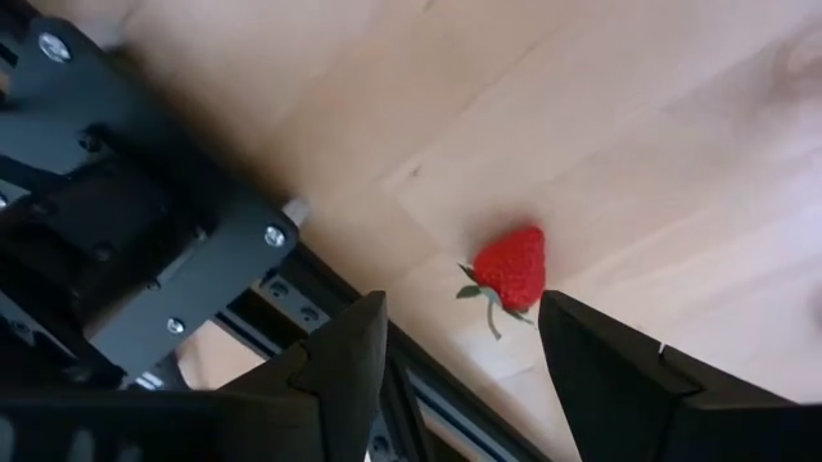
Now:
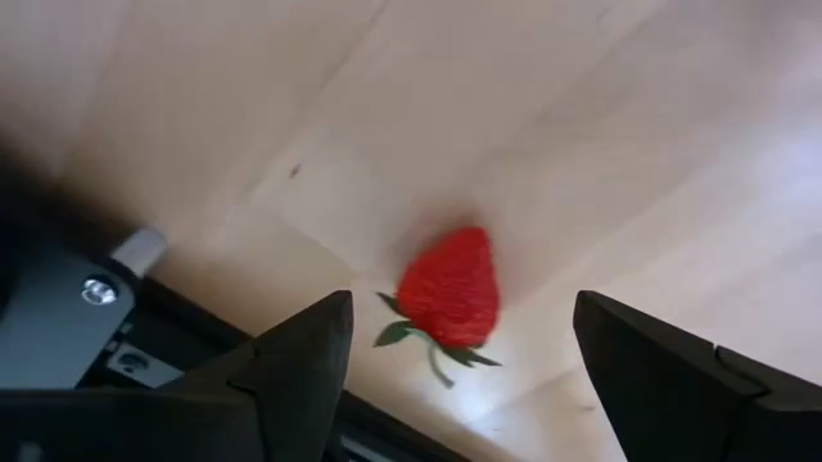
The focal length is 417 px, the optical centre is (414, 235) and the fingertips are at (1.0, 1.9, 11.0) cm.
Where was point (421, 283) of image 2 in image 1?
[494, 259]
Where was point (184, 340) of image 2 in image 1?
[307, 279]
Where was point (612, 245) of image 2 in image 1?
[635, 251]
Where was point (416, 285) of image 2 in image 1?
[490, 260]
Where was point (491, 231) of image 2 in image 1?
[546, 231]
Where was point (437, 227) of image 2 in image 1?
[508, 223]
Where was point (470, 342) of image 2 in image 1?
[523, 305]
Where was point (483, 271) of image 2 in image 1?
[537, 258]
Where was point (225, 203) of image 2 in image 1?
[359, 187]
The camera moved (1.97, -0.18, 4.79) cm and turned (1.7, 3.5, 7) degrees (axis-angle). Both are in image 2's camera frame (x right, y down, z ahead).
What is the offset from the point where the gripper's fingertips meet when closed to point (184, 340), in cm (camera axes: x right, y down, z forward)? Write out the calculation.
Match in image 1: (307, 279)
Lens distortion: small
Corrected for the turn = (307, 279) rotated by (-1.7, -3.5, -7) degrees = (286, 307)
Parallax in x = 286 − 184 = 102 px
Pixels from centre = 286 − 414 = -128 px
Depth = (focal length × move right − pixels from centre × move ahead) / parallax = (417 × 1.97 − (-128) × 4.79) / 102 = (821.49 − (-613.12)) / 102 = 1434.61 / 102 = 14.1 cm
Right of the camera = (x − centre x) × depth / focal length = (184 − 414) × 14.1 / 417 = -7.8 cm
Down from the camera = (y − centre y) × depth / focal length = (340 − 235) × 14.1 / 417 = 3.6 cm
Offset = (right, down, depth) − fingertips = (-7.8, 3.6, 14.1) − (1.0, 1.9, 11.0) = (-8.8, 1.7, 3.1) cm
Between the fingers? no
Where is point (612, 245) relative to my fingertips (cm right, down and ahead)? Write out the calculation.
Match in image 1: (635, 251)
Lens distortion: small
Corrected for the turn = (635, 251) rotated by (-1.7, -3.5, -7) degrees = (605, 238)
Parallax in x = 605 − 612 = -7 px, too small to triangulate
Depth by eye ≈ 12.7 cm
Right of the camera = (x − centre x) × depth / focal length = (612 − 414) × 12.7 / 417 = 6.0 cm
Down from the camera = (y − centre y) × depth / focal length = (245 − 235) × 12.7 / 417 = 0.3 cm
Offset = (right, down, depth) − fingertips = (6.0, 0.3, 12.7) − (1.0, 1.9, 11.0) = (5.0, -1.6, 1.7) cm
Between the fingers? no
